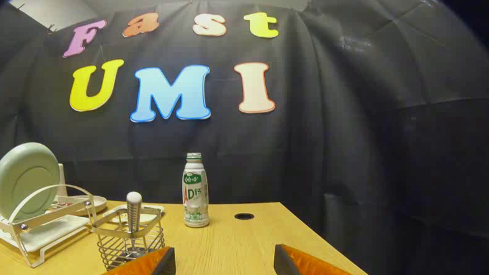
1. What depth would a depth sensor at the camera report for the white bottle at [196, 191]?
17.4 inches
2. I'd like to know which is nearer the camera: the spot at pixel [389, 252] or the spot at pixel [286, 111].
The spot at pixel [389, 252]
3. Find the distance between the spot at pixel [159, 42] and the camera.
35.0 inches
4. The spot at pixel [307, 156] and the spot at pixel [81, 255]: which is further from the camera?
The spot at pixel [307, 156]
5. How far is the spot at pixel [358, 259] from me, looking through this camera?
21.9 inches
